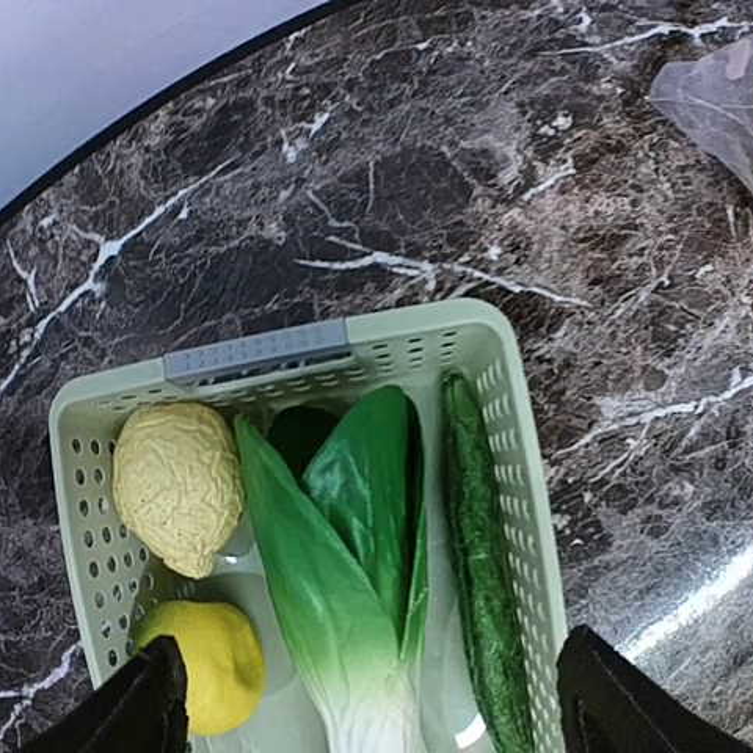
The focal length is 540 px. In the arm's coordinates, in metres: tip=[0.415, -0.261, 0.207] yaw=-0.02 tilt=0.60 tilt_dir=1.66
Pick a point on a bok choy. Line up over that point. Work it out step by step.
Bok choy: pixel (338, 524)
Going straight down, the gripper lands at: (395, 563)
Error right in the image ≈ -0.023 m
Error up in the image ≈ 0.017 m
Image right, in the arm's axes = (cos(yaw), sin(yaw)) = (cos(-0.02), sin(-0.02)) = (1.000, -0.020)
Image up, in the arm's axes = (-sin(yaw), cos(yaw)) = (0.020, 1.000)
Move = error right × image right + error up × image up = -0.023 × (1.000, -0.020) + 0.017 × (0.020, 1.000) = (-0.023, 0.017) m
New position = tip + move = (0.415, -0.261) + (-0.023, 0.017) = (0.392, -0.244) m
Distance to move = √((-0.023)² + 0.017²) = 0.029 m
Lined up to begin with (within 0.02 m)? 0.029 ≥ 0.02, so no
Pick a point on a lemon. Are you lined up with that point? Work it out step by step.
Lemon: pixel (215, 636)
Going straight down, the gripper lands at: (395, 563)
Error right in the image ≈ -0.085 m
Error up in the image ≈ -0.040 m
Image right, in the arm's axes = (cos(yaw), sin(yaw)) = (cos(-0.02), sin(-0.02)) = (1.000, -0.020)
Image up, in the arm's axes = (-sin(yaw), cos(yaw)) = (0.020, 1.000)
Move = error right × image right + error up × image up = -0.085 × (1.000, -0.020) + (-0.040) × (0.020, 1.000) = (-0.086, -0.038) m
New position = tip + move = (0.415, -0.261) + (-0.086, -0.038) = (0.329, -0.299) m
Distance to move = √((-0.086)² + (-0.038)²) = 0.094 m
Lined up (within 0.02 m)? 0.094 ≥ 0.02, so no
